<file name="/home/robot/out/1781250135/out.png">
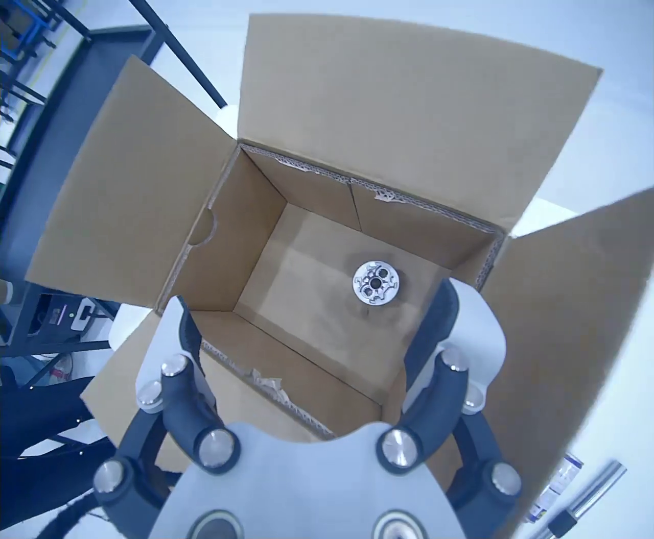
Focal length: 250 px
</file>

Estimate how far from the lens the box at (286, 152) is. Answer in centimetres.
26.9 cm or so.

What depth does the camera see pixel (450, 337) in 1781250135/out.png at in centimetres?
The depth is 7.8 cm.

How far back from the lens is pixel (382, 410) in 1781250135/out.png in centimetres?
Close to 32.5 cm.

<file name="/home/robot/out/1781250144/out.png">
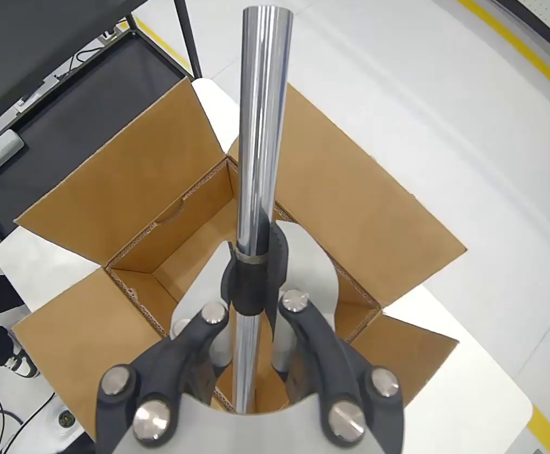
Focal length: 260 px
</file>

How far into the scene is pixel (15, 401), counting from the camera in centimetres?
97.0 cm or so.

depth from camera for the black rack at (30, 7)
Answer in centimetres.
I'd estimate 47.1 cm.

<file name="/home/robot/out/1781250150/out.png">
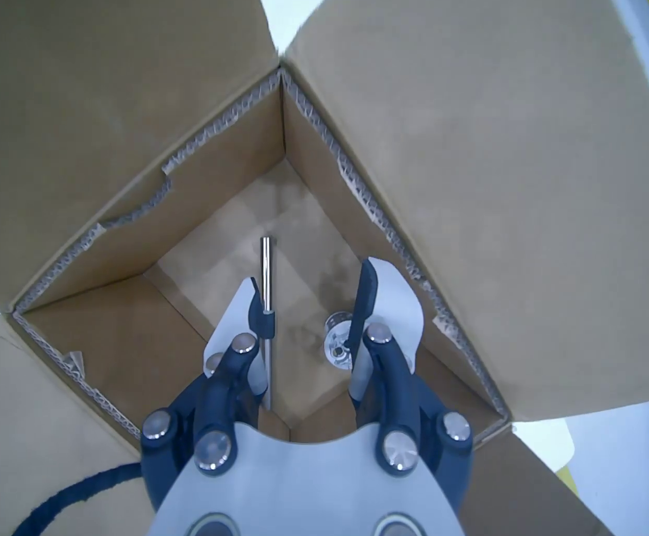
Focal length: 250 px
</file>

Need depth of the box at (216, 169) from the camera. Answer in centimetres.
18.2 cm from the camera.

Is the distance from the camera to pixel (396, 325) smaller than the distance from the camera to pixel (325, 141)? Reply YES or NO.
YES

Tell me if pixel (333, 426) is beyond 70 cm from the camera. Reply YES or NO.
NO

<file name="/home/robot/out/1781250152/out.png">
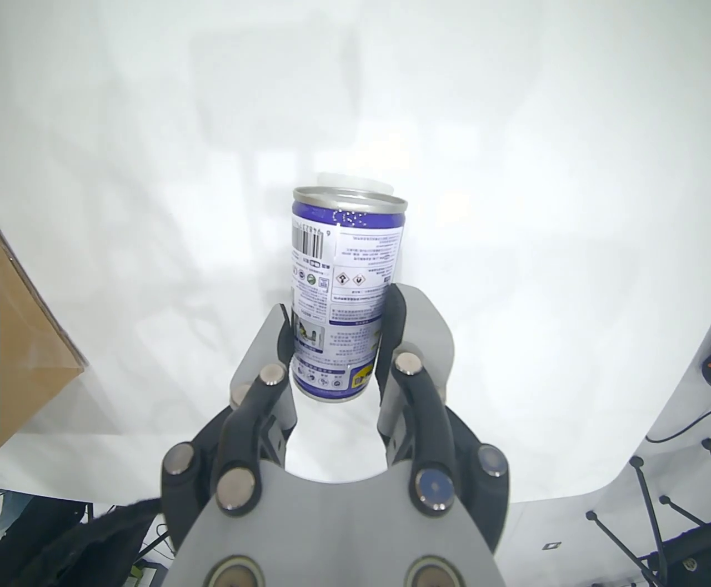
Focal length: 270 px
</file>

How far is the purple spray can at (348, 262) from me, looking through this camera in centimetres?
It's 9.2 cm away.

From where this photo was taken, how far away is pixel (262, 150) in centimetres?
Maybe 11.9 cm.

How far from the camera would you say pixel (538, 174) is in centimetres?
Somewhere near 11.9 cm.

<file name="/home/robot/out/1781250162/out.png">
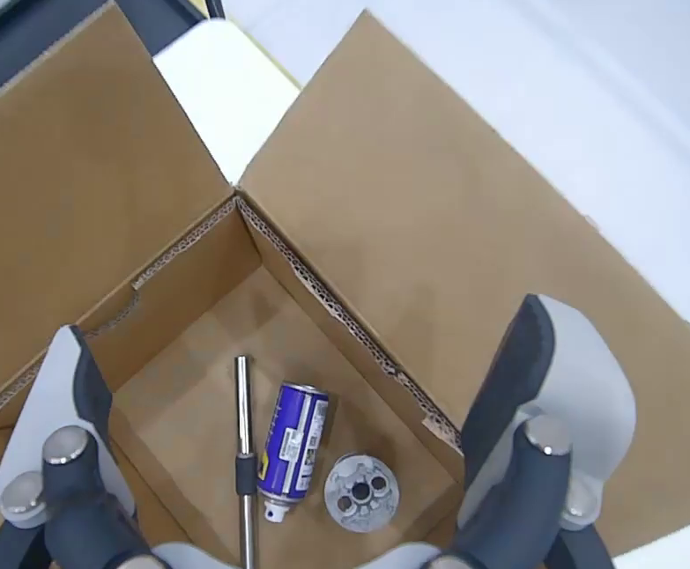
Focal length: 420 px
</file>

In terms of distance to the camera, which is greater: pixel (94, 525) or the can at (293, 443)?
The can at (293, 443) sits farther back.

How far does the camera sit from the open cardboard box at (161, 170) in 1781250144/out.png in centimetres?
About 31.7 cm.

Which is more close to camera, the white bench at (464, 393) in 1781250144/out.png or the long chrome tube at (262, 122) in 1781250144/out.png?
It's the long chrome tube.

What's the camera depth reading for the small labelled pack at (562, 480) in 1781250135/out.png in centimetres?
I'd estimate 24.5 cm.

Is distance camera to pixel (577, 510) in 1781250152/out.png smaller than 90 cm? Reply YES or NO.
NO

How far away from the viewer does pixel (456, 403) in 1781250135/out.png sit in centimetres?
Pixel (456, 403) in 1781250135/out.png sits about 6.7 cm away.

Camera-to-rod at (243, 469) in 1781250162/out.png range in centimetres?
I'd estimate 36.3 cm.

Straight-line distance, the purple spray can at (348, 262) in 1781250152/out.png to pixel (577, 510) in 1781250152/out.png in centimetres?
Around 199.9 cm.

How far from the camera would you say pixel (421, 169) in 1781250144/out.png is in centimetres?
129.7 cm, roughly.

